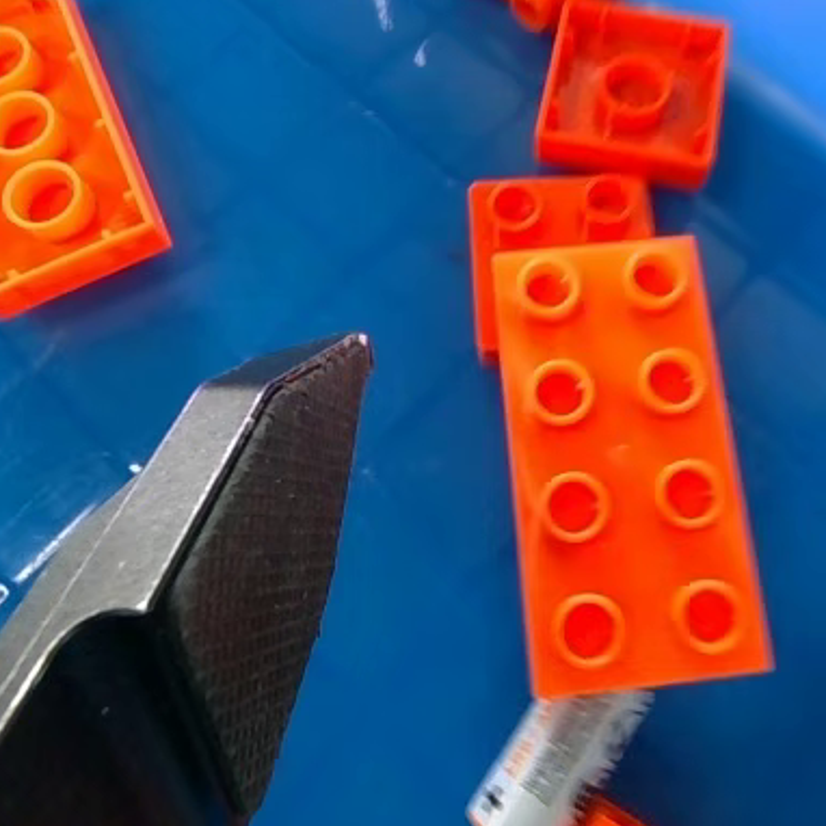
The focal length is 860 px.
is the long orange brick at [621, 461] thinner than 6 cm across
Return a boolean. True
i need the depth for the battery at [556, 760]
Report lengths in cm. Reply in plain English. The battery at [556, 760] sits 11.7 cm from the camera.
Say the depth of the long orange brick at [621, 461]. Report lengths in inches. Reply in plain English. Measured from the camera, the long orange brick at [621, 461] is 4.7 in away.
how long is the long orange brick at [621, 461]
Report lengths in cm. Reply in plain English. The physical length of the long orange brick at [621, 461] comes to roughly 6.2 cm.
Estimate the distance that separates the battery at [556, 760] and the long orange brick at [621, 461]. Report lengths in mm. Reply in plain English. From the battery at [556, 760] to the long orange brick at [621, 461] it is 42 mm.
